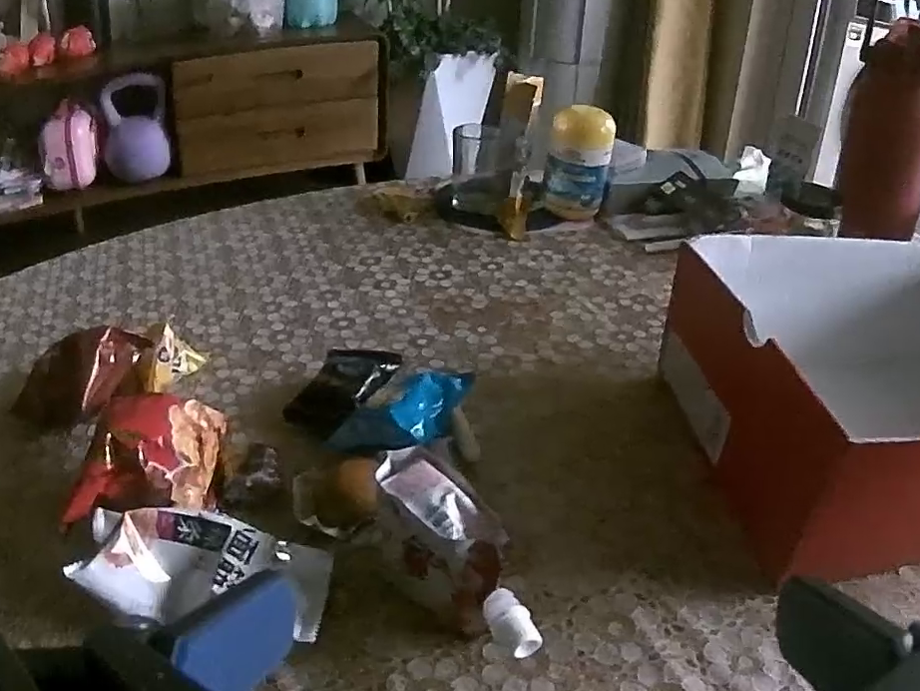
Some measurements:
> Calculate the distance from the yellow-lidded jar at 581,133 to the box at 880,403. In cm, please.
36.6 cm
> Give me the width of the yellow-lidded jar at 581,133, please. In cm, please.
5.9 cm
> I need to know which of the yellow-lidded jar at 581,133 and the box at 880,403 is farther from the camera.
The yellow-lidded jar
